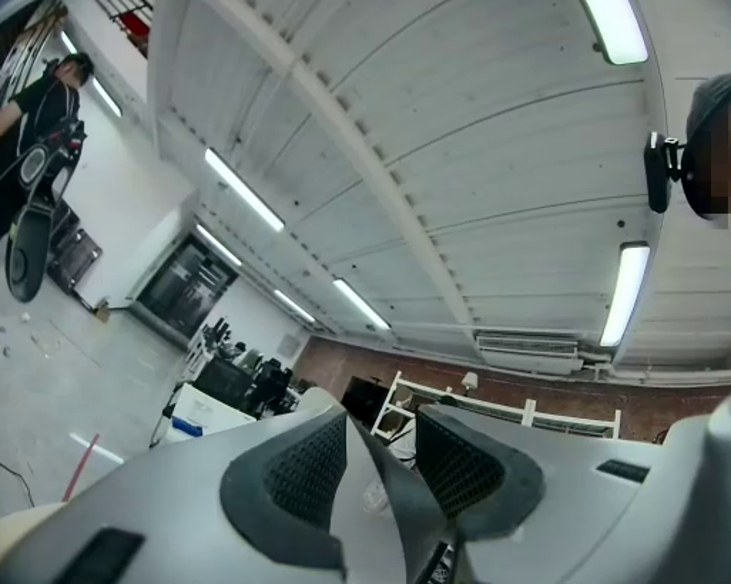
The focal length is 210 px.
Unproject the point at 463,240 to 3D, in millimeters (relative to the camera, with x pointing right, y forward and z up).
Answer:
(906, 1858, 492)

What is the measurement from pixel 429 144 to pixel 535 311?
2.059 m

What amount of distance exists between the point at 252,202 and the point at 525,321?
346.8cm

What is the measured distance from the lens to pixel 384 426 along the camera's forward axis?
9.969ft

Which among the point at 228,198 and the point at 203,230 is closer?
the point at 228,198

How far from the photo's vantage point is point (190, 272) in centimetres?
425.9

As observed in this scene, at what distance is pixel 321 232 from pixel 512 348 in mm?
2924

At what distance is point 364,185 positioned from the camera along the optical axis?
1912mm

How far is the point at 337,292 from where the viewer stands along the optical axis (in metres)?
4.013

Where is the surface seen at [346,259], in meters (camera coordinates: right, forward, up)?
(-0.268, 3.084, 0.465)

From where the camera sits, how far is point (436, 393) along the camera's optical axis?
9.013ft

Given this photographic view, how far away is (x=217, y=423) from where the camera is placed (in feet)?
3.157

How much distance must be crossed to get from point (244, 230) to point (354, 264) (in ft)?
7.890

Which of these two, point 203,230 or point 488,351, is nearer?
point 488,351

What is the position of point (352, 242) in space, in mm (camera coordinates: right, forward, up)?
(-164, 2697, 626)

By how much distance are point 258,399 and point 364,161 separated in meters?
2.964

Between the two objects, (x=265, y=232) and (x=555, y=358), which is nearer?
(x=555, y=358)

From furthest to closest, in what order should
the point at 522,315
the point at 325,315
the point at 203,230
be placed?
the point at 325,315 → the point at 203,230 → the point at 522,315

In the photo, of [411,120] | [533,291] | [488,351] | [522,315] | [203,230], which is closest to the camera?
[411,120]

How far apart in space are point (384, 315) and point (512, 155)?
3246 millimetres

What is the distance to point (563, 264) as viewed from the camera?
144.7 cm

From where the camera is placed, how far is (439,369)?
3.567 metres

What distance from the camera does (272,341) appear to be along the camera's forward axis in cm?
470.1
